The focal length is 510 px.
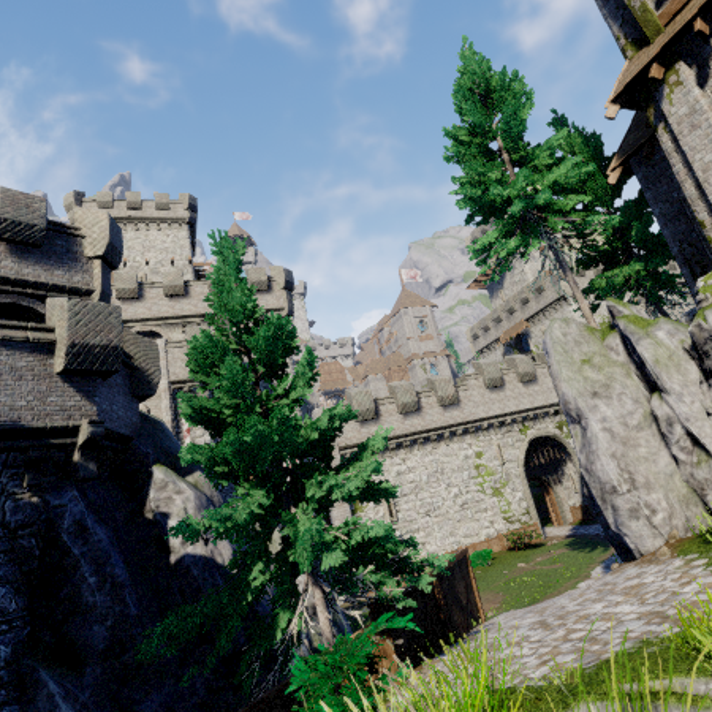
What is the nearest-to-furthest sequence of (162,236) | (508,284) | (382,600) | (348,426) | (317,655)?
(317,655) → (382,600) → (348,426) → (162,236) → (508,284)

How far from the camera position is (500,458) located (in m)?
34.8

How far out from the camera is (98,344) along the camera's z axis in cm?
1367

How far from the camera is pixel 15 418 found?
12.5 metres

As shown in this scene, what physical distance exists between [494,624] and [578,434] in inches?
189

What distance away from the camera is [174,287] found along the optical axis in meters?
37.7

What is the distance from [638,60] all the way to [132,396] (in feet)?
58.2

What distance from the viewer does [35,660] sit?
10921 millimetres

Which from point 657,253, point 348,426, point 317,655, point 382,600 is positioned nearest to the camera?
point 317,655

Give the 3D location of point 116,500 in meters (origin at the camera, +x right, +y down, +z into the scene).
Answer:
(-6.12, 3.66, 14.34)

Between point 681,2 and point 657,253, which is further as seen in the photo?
point 657,253

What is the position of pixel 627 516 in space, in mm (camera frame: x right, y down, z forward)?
(5811, 3383, 10654)

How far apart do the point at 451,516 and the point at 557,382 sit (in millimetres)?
21511

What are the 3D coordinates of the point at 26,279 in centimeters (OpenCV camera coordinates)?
(-1071, -263, 1761)

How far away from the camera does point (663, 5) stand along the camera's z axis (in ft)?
38.5

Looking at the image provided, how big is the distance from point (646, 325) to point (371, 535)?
882cm

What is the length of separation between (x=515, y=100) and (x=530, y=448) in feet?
88.1

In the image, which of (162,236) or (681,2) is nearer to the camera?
(681,2)

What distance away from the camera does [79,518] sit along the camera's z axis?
12.7 meters

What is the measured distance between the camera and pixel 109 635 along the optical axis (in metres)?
11.7

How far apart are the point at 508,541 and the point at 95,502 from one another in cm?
2677

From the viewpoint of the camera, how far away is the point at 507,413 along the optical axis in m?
35.6

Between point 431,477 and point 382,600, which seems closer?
point 382,600
